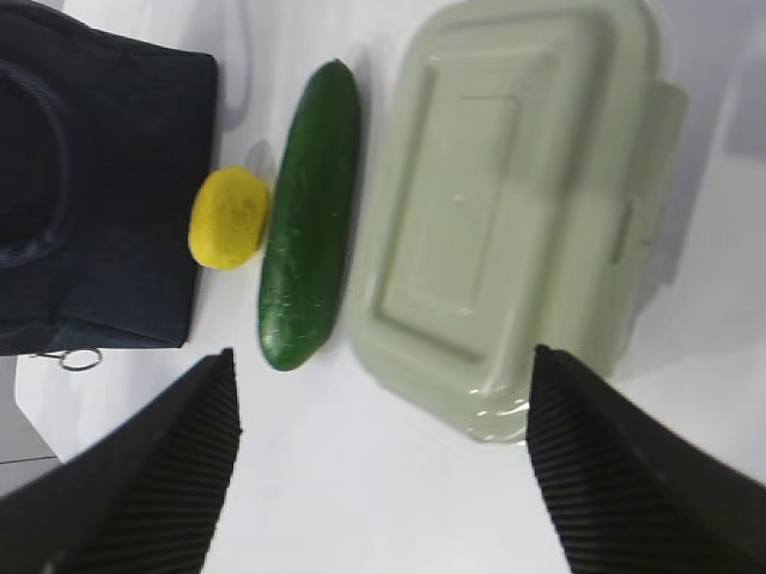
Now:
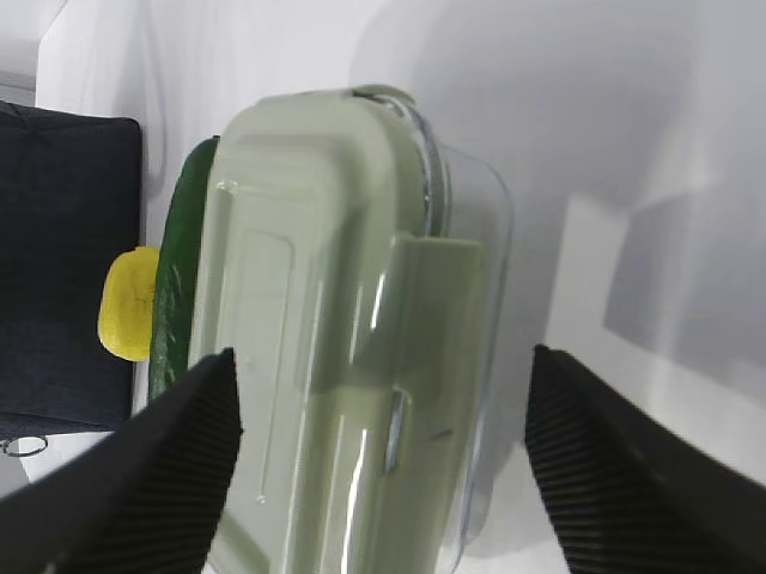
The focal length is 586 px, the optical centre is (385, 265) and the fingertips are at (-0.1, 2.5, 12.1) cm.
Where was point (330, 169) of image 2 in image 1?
[577, 31]
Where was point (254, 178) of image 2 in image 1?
[469, 54]
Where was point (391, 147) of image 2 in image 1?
[639, 9]
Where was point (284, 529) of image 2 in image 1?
[504, 320]
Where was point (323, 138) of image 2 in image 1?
[568, 9]
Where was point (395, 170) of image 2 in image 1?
[643, 26]
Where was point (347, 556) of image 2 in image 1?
[577, 322]
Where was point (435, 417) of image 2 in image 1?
[646, 228]
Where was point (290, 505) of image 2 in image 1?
[514, 294]
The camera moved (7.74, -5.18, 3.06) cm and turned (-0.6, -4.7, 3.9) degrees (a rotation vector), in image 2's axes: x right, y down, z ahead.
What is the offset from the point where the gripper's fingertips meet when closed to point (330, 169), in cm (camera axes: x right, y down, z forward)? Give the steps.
In image 1: (577, 31)
Lens distortion: small
Corrected for the turn = (577, 31) rotated by (0.6, 4.7, -3.9) degrees = (615, 2)
Shift in x = 615 − 330 = 285 px
Pixels from centre = 615 − 385 = 230 px
Depth = (focal length × move right − pixels from centre × move ahead) ÷ shift = (586 × 7.74 − 230 × 3.06) ÷ 285 = (4535.64 − 703.8) ÷ 285 = 3831.84 ÷ 285 = 13.4 cm
Right of the camera = (x − centre x) × depth ÷ focal length = (330 − 385) × 13.4 ÷ 586 = -1.3 cm
Down from the camera = (y − centre y) × depth ÷ focal length = (169 − 265) × 13.4 ÷ 586 = -2.2 cm
Offset = (right, down, depth) − fingertips = (-1.3, -2.2, 13.4) − (-0.1, 2.5, 12.1) = (-1.2, -4.7, 1.3) cm
Between the fingers? no
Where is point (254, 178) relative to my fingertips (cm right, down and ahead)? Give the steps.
In image 1: (469, 54)
Lens distortion: small
Corrected for the turn = (469, 54) rotated by (0.6, 4.7, -3.9) degrees = (504, 37)
Shift in x = 504 − 254 = 250 px
Pixels from centre = 504 − 385 = 119 px
Depth = (focal length × move right − pixels from centre × move ahead) ÷ shift = (586 × 7.74 − 119 × 3.06) ÷ 250 = (4535.64 − 364.14) ÷ 250 = 4171.5 ÷ 250 = 16.7 cm
Right of the camera = (x − centre x) × depth ÷ focal length = (254 − 385) × 16.7 ÷ 586 = -3.7 cm
Down from the camera = (y − centre y) × depth ÷ focal length = (178 − 265) × 16.7 ÷ 586 = -2.5 cm
Offset = (right, down, depth) − fingertips = (-3.7, -2.5, 16.7) − (-0.1, 2.5, 12.1) = (-3.6, -5.0, 4.6) cm
Between the fingers? no
